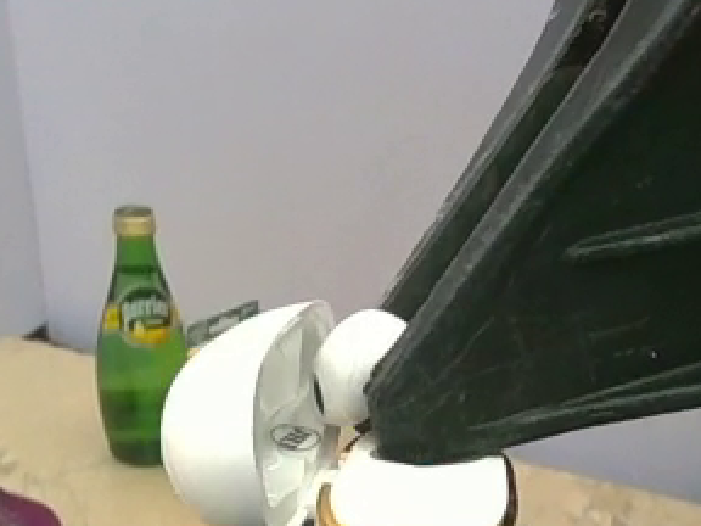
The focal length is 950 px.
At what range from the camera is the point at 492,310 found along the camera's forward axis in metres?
0.126

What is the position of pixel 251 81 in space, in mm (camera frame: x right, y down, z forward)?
(-75, -141, 795)

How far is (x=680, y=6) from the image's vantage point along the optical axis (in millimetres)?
120

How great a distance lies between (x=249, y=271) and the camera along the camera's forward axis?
0.852 meters

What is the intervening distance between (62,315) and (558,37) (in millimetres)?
883

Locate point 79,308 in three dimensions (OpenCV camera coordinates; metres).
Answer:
(-0.260, 0.046, 0.959)

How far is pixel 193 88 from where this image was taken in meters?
0.824

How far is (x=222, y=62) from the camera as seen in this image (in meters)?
0.802

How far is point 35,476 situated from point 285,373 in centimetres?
62.9

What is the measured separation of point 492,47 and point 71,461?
0.430 metres

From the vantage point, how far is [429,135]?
2.418 ft

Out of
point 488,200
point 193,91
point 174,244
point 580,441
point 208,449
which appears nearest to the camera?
point 208,449

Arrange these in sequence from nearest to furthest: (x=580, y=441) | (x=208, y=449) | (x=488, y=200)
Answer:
(x=208, y=449) < (x=488, y=200) < (x=580, y=441)

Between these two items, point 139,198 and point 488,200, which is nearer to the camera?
point 488,200

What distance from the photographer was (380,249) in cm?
78.5

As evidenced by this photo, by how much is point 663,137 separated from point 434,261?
1.48 inches

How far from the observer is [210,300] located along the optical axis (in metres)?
0.880

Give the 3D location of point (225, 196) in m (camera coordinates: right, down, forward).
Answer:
(-0.104, -0.054, 0.839)

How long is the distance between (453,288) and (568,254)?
0.016m

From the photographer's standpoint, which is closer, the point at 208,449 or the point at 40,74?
the point at 208,449

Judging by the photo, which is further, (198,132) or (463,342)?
(198,132)

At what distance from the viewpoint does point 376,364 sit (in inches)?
5.07

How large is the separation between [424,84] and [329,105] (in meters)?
0.083
